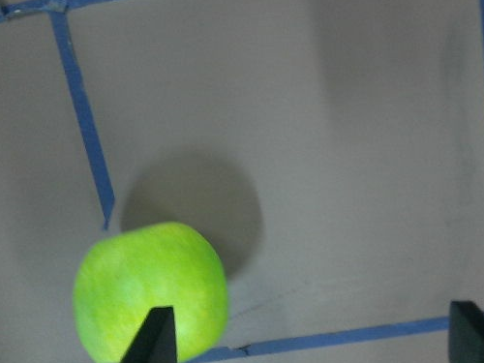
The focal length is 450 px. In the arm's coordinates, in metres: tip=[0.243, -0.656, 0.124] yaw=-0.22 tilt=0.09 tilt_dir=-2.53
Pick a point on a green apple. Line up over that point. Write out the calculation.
Green apple: pixel (161, 264)
Where the gripper would land: (307, 215)
Offset right in the image ≈ -0.075 m
Offset up in the image ≈ -0.009 m
Image right, in the arm's axes = (cos(yaw), sin(yaw)) = (cos(-0.22), sin(-0.22)) = (0.976, -0.218)
Image up, in the arm's axes = (-sin(yaw), cos(yaw)) = (0.218, 0.976)
Move = offset right * image right + offset up * image up = -0.075 * (0.976, -0.218) + (-0.009) * (0.218, 0.976) = (-0.075, 0.008) m
New position = tip + move = (0.243, -0.656) + (-0.075, 0.008) = (0.168, -0.648) m
Distance to move = sqrt((-0.075)^2 + 0.008^2) = 0.075 m
Lined up before moving (within 0.02 m)? 0.075 >= 0.02, so no
